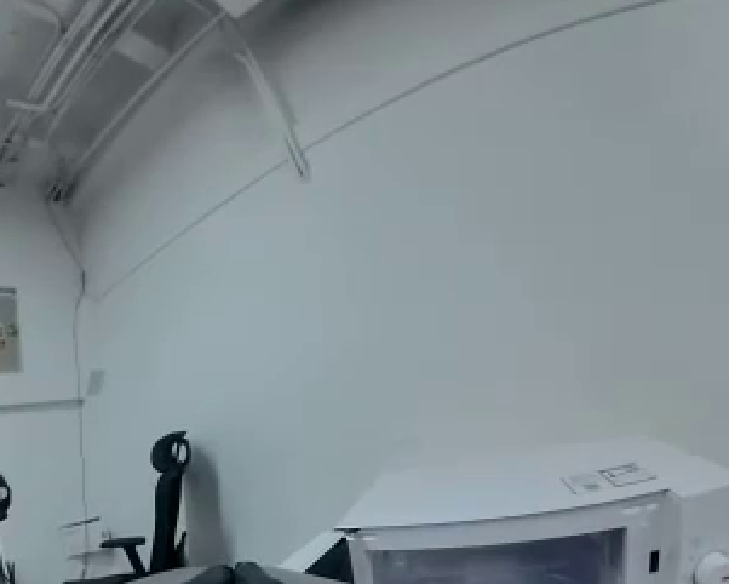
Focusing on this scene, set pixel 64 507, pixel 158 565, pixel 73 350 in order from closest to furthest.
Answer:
pixel 158 565, pixel 64 507, pixel 73 350

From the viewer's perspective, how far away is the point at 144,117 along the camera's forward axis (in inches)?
79.03

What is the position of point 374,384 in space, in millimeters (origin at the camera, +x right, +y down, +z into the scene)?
(43, 321, 1310)

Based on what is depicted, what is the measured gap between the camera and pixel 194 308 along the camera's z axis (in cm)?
166.7

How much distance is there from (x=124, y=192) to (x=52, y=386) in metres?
1.377

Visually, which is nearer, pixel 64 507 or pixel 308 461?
pixel 308 461

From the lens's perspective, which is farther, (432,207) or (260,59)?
(260,59)

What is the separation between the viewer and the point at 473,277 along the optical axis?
1.260m

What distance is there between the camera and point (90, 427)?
1.832 metres

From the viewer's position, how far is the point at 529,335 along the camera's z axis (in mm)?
1172

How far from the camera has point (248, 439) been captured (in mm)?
1448

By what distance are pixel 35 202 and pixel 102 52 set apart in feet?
4.084

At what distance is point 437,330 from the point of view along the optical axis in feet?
4.165

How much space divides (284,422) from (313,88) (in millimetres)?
1452

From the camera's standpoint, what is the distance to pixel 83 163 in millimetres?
2068

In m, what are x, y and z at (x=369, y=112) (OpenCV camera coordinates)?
(0.047, -0.709, 1.496)

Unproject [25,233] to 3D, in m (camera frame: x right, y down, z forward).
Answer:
(-2.246, -0.557, 1.865)

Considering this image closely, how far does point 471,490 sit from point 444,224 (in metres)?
0.989

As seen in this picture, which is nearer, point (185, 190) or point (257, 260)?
point (257, 260)

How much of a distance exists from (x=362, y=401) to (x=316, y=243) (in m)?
0.634

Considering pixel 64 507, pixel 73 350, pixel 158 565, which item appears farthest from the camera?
pixel 73 350

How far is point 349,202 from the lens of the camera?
1462 mm

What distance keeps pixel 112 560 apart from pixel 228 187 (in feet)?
8.085
